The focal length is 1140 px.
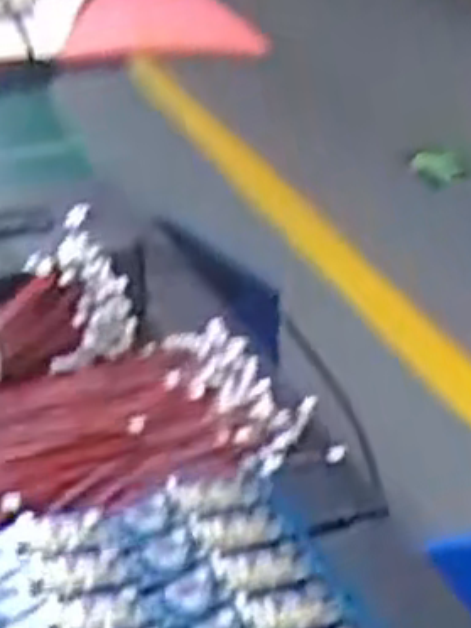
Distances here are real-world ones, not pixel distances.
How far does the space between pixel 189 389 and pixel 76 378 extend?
0.064 meters

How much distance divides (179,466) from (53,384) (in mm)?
102

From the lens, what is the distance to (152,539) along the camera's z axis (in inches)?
17.74

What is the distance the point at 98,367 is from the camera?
62.3 centimetres

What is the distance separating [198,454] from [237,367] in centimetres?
8.3

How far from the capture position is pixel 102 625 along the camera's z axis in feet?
1.333

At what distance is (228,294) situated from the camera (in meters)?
1.799

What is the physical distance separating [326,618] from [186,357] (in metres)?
0.257

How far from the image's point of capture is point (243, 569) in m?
0.430

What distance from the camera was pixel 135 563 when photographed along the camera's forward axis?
17.31 inches

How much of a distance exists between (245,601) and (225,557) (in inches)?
1.05

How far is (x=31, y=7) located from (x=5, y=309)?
895mm

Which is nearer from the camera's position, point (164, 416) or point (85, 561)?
point (85, 561)

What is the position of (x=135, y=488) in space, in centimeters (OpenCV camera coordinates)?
(-4.8, 8.5, 54.5)

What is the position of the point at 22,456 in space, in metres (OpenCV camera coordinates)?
(-0.106, 0.071, 0.557)

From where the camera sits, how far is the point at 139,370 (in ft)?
2.095

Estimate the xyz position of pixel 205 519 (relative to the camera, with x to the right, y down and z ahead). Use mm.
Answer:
(-12, 84, 459)

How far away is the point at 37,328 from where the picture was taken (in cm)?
61.8

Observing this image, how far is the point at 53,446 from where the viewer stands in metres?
0.568
